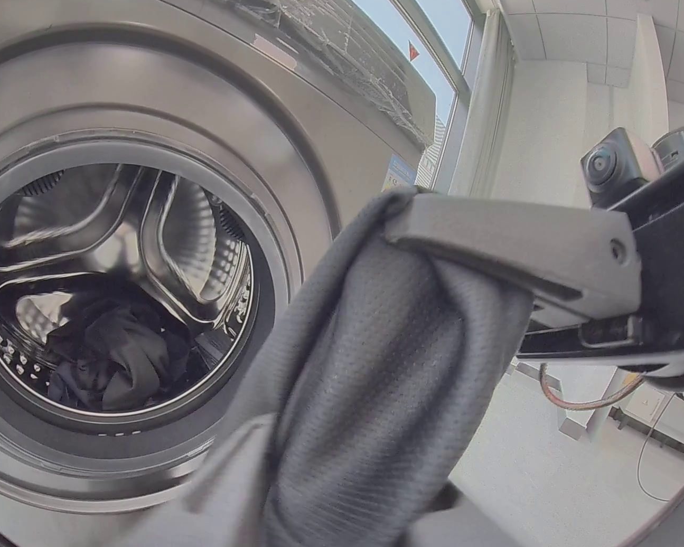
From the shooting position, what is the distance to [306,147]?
229 millimetres

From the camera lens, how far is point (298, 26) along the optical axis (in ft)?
0.56

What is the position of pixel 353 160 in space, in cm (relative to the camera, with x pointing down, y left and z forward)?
(-11.6, -1.3, 26.9)

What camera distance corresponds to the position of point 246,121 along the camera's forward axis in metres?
0.19

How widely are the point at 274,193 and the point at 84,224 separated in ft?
1.09

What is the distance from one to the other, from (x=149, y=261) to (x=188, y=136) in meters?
0.32

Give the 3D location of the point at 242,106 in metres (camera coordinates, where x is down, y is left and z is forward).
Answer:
(-0.129, 0.074, 0.181)

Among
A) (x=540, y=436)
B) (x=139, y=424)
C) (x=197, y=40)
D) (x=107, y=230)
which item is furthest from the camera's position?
(x=540, y=436)

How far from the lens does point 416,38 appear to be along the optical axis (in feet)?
4.38

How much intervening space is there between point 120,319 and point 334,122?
34.0 cm

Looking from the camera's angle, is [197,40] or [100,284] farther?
[100,284]

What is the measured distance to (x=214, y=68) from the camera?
0.505 ft

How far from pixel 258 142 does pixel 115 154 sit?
108mm

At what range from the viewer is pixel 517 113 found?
206.2cm

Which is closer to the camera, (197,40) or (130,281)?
(197,40)

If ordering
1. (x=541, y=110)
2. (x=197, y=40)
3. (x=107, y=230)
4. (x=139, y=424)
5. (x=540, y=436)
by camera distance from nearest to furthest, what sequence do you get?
(x=197, y=40) → (x=139, y=424) → (x=107, y=230) → (x=540, y=436) → (x=541, y=110)

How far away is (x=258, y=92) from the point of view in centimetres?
18.2

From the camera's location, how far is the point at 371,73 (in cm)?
23.7

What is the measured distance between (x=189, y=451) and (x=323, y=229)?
0.945ft

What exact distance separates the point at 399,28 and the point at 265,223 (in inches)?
67.36

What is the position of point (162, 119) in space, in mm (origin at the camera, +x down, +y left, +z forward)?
(-107, 121, 149)

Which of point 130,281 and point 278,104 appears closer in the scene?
point 278,104

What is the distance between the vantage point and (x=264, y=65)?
174 mm
